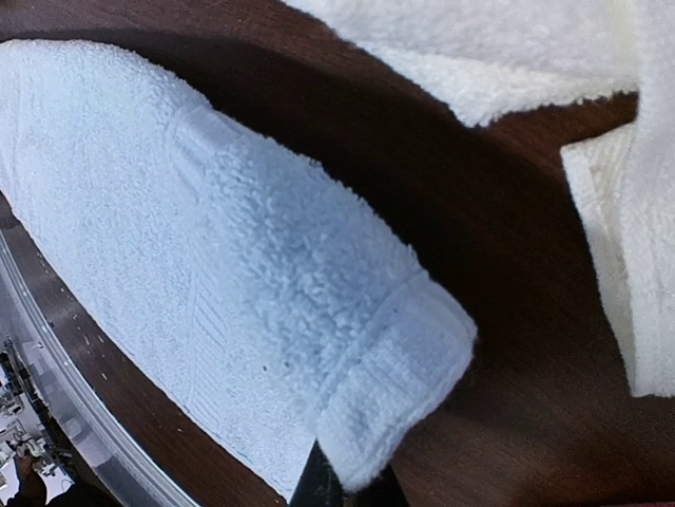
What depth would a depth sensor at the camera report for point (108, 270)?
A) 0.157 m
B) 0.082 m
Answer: A)
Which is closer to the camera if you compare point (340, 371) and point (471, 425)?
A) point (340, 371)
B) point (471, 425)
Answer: A)
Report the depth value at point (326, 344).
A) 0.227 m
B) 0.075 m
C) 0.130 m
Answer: B)
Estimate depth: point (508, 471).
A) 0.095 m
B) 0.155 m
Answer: A)
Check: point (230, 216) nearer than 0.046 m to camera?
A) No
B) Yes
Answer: A)
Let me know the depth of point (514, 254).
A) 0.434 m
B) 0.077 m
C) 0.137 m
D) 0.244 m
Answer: B)
